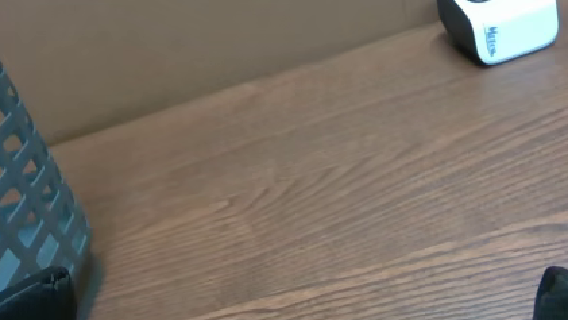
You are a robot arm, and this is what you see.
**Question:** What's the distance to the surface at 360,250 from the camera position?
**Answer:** 31.8 centimeters.

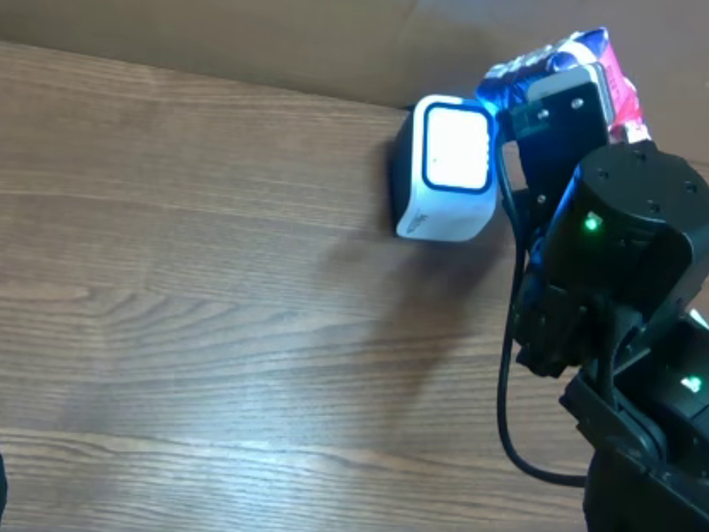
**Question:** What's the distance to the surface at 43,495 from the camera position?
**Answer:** 39.3 centimeters.

